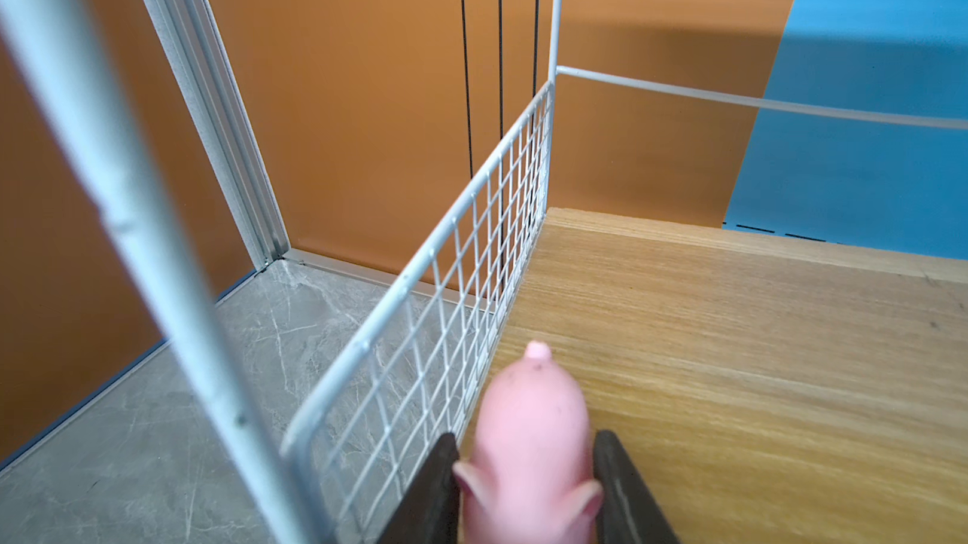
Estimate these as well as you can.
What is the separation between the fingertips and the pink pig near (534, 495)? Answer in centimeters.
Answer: about 1.9 centimeters
